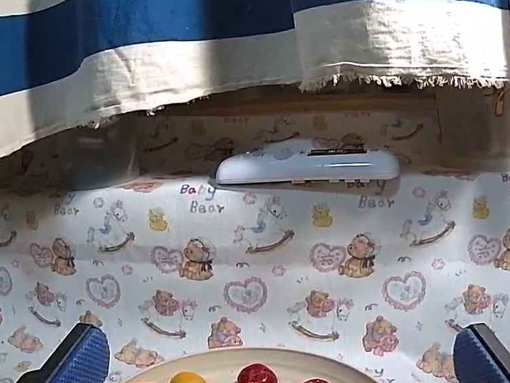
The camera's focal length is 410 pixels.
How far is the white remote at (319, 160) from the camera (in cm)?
31.2
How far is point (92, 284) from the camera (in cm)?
34.4
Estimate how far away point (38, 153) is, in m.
0.448
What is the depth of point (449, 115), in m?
0.337
